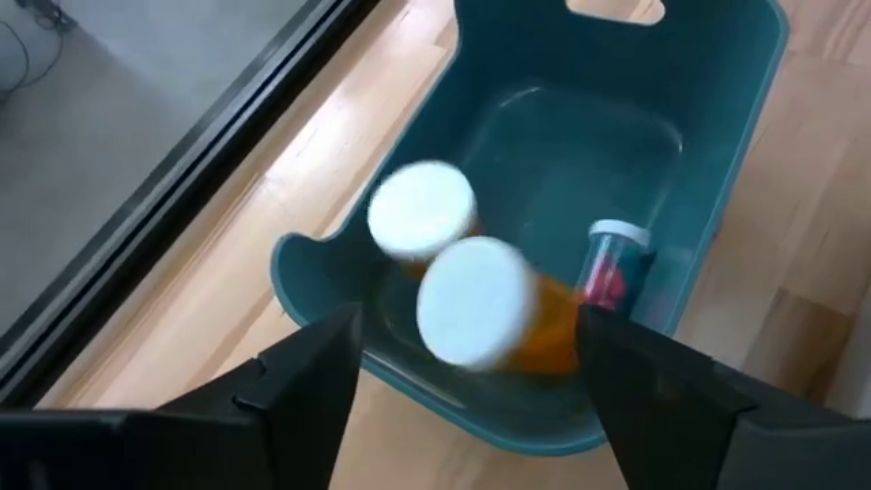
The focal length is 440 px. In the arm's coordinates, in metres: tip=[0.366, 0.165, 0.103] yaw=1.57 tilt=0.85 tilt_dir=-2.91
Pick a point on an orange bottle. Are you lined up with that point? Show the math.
Orange bottle: at (496, 306)
Spot straight below the gripper: (496, 353)
Error right in the picture: about 0.001 m
Error up in the picture: about 0.014 m
Picture right, in the arm's axes = (cos(yaw), sin(yaw)) = (cos(1.57), sin(1.57)) = (0.001, 1.000)
Picture up, in the arm's axes = (-sin(yaw), cos(yaw)) = (-1.000, 0.001)
Move = error right * picture right + error up * picture up = 0.001 * (0.001, 1.000) + 0.014 * (-1.000, 0.001) = (-0.014, 0.001) m
Goal = tip + move = (0.366, 0.165) + (-0.014, 0.001) = (0.352, 0.166) m
Length of the move = sqrt((-0.014)^2 + 0.001^2) = 0.014 m
Lined up (within 0.02 m)? 0.014 < 0.02, so yes
